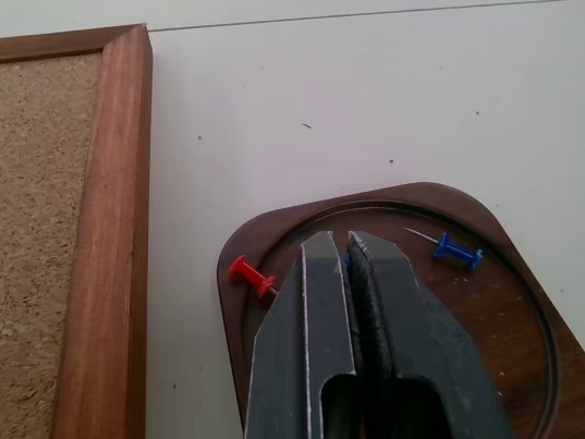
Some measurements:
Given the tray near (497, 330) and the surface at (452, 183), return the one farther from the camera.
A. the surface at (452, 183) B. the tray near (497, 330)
A
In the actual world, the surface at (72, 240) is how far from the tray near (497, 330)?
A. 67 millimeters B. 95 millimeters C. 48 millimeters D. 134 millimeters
D
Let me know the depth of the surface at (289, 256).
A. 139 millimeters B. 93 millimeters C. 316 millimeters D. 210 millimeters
A
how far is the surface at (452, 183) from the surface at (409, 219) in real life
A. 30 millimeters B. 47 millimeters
A
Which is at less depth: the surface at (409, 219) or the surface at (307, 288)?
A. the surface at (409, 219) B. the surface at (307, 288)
B
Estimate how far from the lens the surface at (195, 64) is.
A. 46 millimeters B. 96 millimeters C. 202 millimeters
C
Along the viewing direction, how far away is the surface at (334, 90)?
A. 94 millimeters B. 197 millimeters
B
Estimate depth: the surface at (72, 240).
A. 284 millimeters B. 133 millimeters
B
